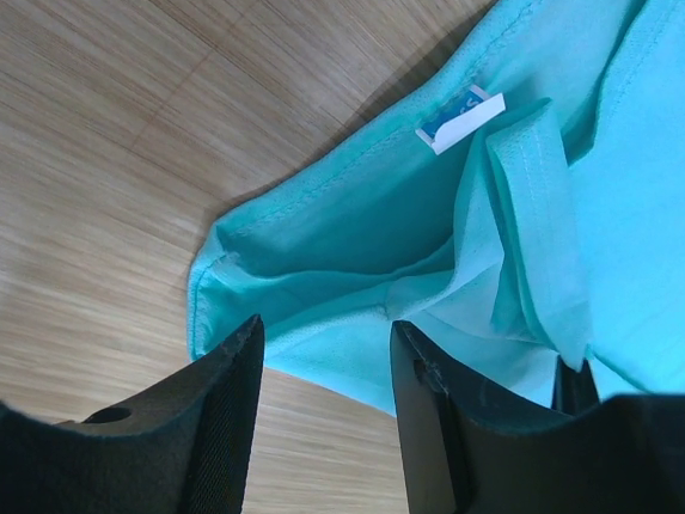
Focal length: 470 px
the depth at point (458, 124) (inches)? 6.0 inches.
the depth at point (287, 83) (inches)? 5.5 inches.
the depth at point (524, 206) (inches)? 6.9 inches.
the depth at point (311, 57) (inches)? 5.4 inches.
